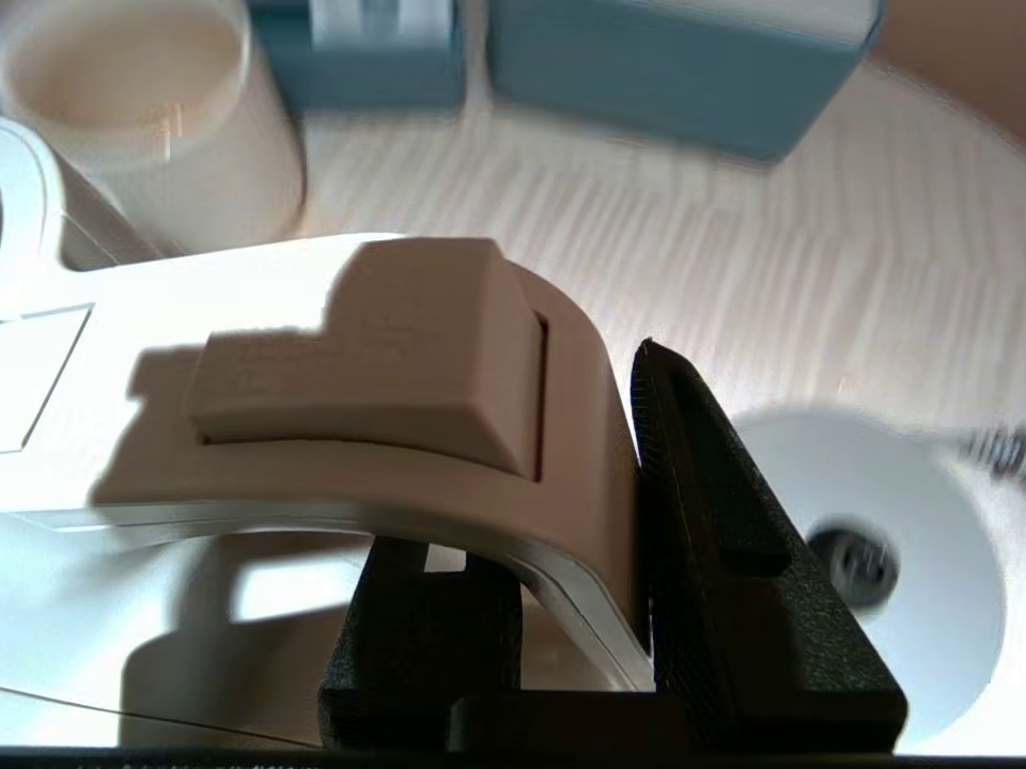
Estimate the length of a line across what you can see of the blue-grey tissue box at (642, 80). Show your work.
Real size: about 16.2 cm
Edges: (491, 80), (843, 81)
Apparent size = sqrt((843 - 491)^2 + (81 - 80)^2) = 352 px
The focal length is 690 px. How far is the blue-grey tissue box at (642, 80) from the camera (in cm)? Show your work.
Distance = focal length * real size / apparent size = 690 * 16.2 / 352 = 31.8 cm
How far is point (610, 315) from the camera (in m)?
0.324
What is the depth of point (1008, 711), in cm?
27.4
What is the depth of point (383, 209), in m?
0.342
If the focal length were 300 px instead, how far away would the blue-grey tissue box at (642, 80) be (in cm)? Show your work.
Distance = focal length * real size / apparent size = 300 * 16.2 / 352 = 13.8 cm
